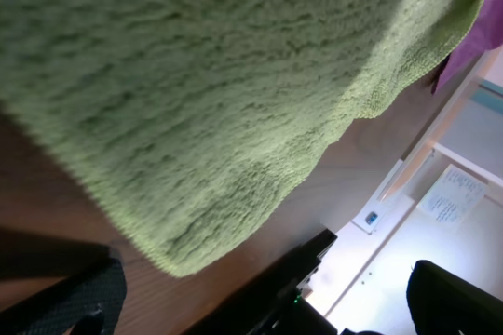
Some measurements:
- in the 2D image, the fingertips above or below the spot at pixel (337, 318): Above
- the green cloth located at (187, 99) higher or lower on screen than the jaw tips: Higher
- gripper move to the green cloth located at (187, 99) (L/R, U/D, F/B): Left by 17mm, up by 55mm, forward by 2mm
